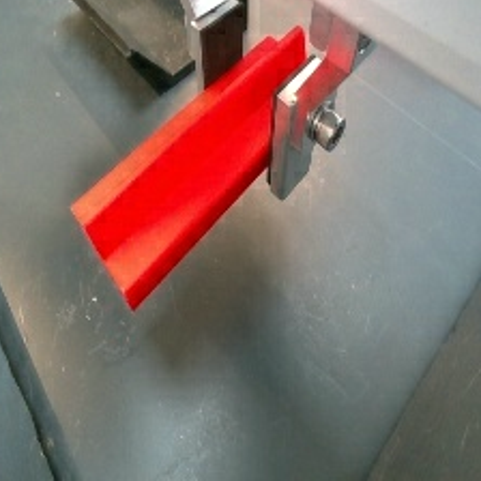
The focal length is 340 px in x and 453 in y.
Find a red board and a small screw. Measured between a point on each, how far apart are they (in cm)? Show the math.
Red board: at (151, 209), depth ~ 12.7 cm
Small screw: at (325, 127), depth ~ 12.0 cm
Difference across the image ~ 6.8 cm
Depth difference = 12.7 - 12.0 = 0.7 cm
Total distance = sqrt(difference across the image**2 + depth difference**2) = sqrt(6.8**2 + 0.7**2) = 6.8 cm
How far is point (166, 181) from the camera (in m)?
0.13
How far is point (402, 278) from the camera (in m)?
0.17
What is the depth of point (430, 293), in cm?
17.0
